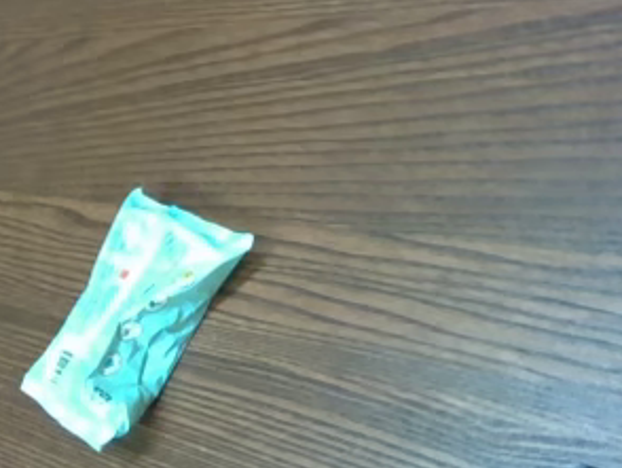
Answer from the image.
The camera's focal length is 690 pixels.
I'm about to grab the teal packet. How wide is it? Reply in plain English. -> Somewhere near 0.057 meters.
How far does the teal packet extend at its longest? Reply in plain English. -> It comes to about 0.125 meters.
